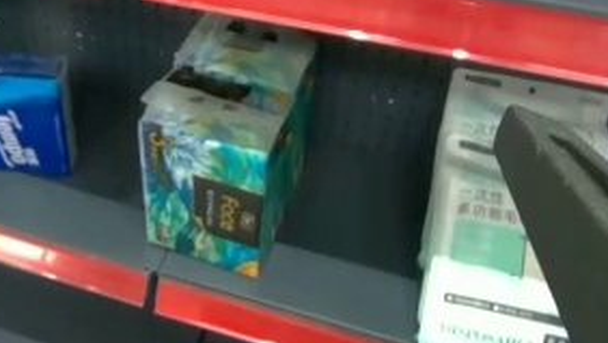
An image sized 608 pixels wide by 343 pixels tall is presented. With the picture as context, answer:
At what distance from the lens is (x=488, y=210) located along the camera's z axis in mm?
746

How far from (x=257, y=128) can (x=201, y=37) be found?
0.147m

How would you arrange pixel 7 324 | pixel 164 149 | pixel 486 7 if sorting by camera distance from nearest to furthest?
pixel 486 7
pixel 164 149
pixel 7 324

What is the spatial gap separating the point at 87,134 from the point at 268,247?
0.957ft

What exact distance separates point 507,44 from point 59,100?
1.552 ft

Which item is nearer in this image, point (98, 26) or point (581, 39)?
point (581, 39)

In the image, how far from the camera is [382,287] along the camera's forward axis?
0.770 meters

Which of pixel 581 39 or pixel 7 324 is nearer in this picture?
pixel 581 39

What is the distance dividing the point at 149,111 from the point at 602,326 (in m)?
0.577

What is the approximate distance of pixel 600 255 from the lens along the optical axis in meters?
0.103

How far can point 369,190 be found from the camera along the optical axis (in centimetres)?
86.0

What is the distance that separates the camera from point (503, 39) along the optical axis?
1.521ft

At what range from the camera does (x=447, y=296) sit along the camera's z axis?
71.8cm

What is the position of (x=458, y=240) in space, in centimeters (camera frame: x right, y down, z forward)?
(14.6, 6.7, 73.7)

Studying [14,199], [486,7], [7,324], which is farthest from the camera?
[7,324]

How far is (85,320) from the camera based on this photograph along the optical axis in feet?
3.546

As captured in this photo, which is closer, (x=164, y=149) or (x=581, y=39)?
(x=581, y=39)

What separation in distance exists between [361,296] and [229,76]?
0.266 m

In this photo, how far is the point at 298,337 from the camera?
727 mm

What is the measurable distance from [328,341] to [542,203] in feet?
2.048

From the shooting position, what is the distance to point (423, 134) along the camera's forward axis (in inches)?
34.85

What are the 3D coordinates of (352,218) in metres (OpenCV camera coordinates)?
(0.049, 0.053, 0.830)

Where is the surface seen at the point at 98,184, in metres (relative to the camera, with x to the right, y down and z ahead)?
(-0.249, 0.015, 0.821)
